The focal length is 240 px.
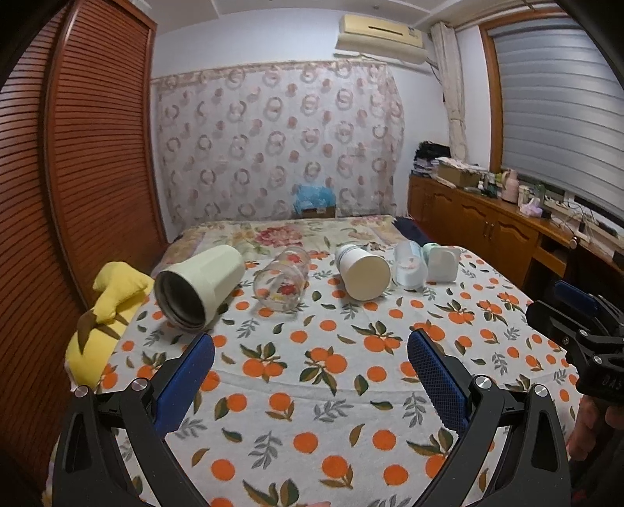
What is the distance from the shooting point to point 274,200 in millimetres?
2162

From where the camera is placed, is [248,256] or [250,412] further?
[248,256]

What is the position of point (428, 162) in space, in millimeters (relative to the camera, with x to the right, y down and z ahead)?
(1100, -967, 1936)

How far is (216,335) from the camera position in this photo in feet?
0.932

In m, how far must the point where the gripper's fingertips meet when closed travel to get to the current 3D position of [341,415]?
0.122

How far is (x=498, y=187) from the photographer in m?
1.431

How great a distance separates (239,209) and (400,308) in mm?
2069

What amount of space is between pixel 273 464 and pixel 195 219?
7.604ft

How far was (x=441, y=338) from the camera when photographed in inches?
10.38

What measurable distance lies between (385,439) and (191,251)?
44.00 inches

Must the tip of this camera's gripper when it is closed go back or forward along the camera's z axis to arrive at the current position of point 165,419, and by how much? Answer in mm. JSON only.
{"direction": "back", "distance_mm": 75}

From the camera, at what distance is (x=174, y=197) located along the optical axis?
197.3 centimetres

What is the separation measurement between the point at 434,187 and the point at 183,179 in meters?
2.288

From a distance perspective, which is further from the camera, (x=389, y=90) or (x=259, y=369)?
(x=389, y=90)

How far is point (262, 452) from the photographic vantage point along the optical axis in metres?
0.154

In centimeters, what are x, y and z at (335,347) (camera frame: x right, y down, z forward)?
(2.8, 9.6, 26.8)

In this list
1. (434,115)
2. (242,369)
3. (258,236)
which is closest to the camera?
(242,369)

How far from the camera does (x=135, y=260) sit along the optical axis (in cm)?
90.6

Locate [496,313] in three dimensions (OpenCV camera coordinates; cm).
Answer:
(29.2, 7.7, 29.2)

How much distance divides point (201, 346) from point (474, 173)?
207.3 centimetres

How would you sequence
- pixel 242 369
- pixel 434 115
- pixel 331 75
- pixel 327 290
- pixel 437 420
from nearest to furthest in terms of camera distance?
pixel 437 420 → pixel 242 369 → pixel 327 290 → pixel 331 75 → pixel 434 115

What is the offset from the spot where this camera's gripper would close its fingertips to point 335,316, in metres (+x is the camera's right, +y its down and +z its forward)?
(0.032, 0.035, 0.187)

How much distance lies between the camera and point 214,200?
2.063 meters

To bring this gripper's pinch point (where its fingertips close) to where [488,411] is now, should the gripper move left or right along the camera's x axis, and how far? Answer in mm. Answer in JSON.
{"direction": "right", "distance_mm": 53}

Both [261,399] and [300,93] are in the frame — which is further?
[300,93]

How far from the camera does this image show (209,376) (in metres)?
0.226

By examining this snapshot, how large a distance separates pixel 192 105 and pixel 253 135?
2.244ft
